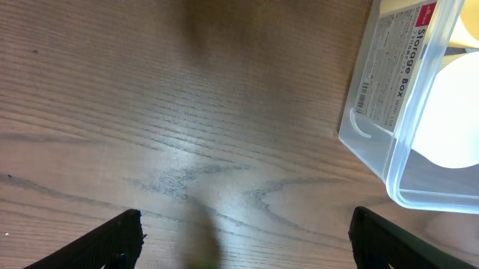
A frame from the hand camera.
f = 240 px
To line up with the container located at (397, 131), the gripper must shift right.
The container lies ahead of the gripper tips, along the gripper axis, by 6.5 centimetres.
